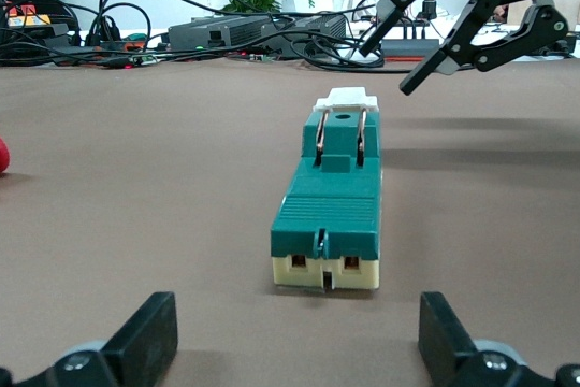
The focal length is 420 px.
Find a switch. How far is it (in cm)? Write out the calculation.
Pixel: (328, 203)
Edges: (288, 187), (380, 189)
Size in the image = sqrt((380 - 288)^2 + (189 - 187)^2) = 92 px
True size: about 4.3 cm
Depth = focal length * true size / size in the image = 420 * 4.3 / 92 = 19.6 cm
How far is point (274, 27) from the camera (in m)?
0.748
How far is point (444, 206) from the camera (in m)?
0.234
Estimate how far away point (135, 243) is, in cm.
21.1
